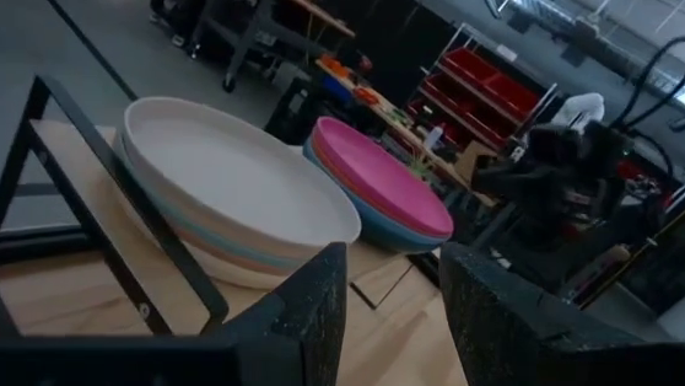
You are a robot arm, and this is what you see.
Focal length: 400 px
nearest to cam (point (297,86)|point (335,250)) ... Point (335,250).
point (640,17) → point (60,129) length ... 483 cm.
point (60,129) depth ... 28 cm.
